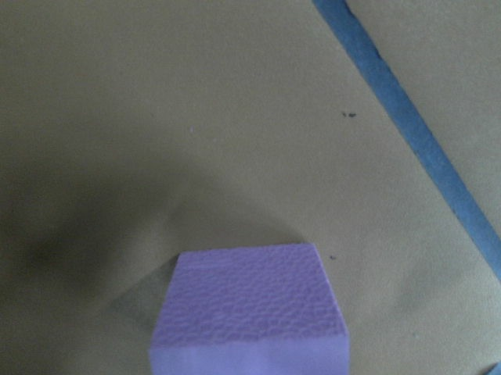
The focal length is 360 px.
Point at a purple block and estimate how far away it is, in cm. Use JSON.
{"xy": [247, 310], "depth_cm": 11.8}
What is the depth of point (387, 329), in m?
0.18
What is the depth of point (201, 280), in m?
0.14
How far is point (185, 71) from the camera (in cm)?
14.1
